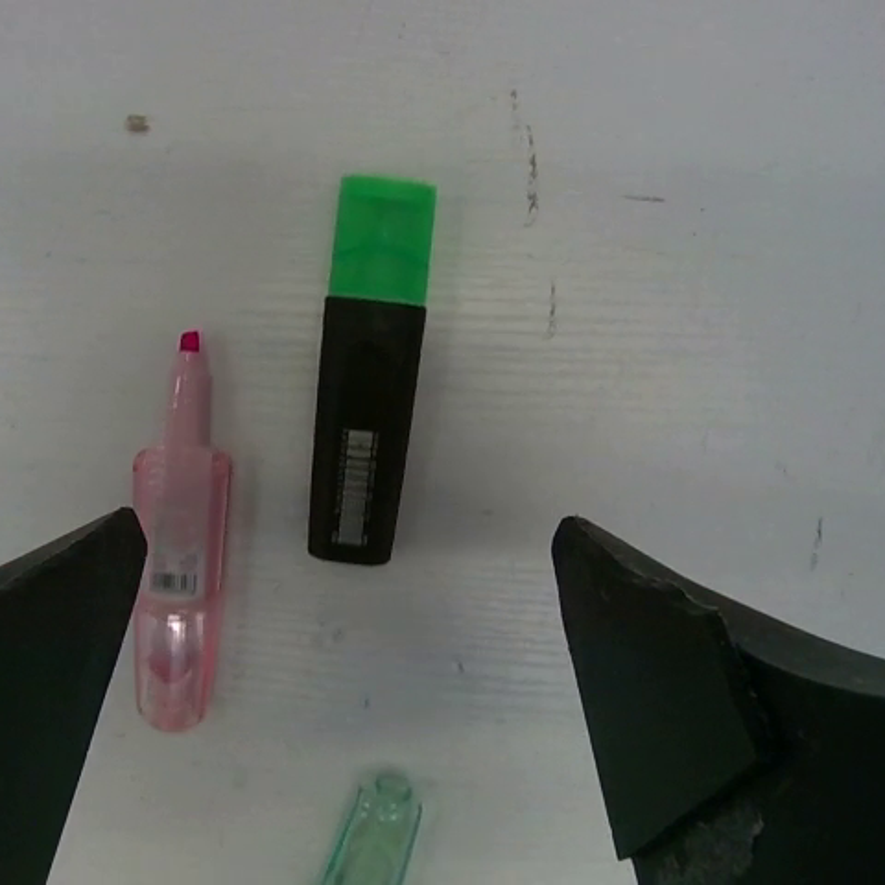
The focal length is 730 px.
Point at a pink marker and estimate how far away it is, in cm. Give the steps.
Pixel: (181, 478)
Edge pixels: (163, 728), (192, 331)
Size in pixels = √((192 − 163)² + (728 − 331)²) = 398 px
Actual size ≈ 11.6 cm
Depth = focal length × actual size ÷ size in pixels = 730 × 11.6 ÷ 398 = 21.3 cm
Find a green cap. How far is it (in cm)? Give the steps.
Pixel: (386, 212)
Edge pixels: (376, 299), (389, 180)
Size in pixels = √((389 − 376)² + (299 − 180)²) = 120 px
Actual size ≈ 3.1 cm
Depth = focal length × actual size ÷ size in pixels = 730 × 3.1 ÷ 120 = 18.9 cm
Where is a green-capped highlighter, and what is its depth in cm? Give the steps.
Pixel: (373, 318)
Edge pixels: (344, 561), (391, 179)
Size in pixels = √((391 − 344)² + (561 − 179)²) = 385 px
Actual size ≈ 10.4 cm
Depth = focal length × actual size ÷ size in pixels = 730 × 10.4 ÷ 385 = 19.7 cm
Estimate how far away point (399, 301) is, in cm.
19.0
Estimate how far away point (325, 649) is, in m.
0.22
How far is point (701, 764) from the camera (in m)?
0.09
